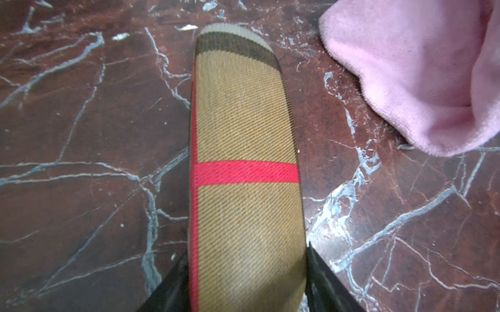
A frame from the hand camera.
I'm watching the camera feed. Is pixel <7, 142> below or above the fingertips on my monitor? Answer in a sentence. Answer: Pixel <7, 142> appears above the fingertips in the picture.
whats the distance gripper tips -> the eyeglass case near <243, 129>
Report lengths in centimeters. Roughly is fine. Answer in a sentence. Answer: The distance separating the eyeglass case near <243, 129> from the fingertips is 6 cm.
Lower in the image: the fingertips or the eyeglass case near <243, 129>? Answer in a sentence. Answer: The fingertips are lower in the image.
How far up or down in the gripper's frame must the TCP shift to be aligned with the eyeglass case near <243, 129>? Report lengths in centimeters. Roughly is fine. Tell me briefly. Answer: The gripper should go 6 cm up.
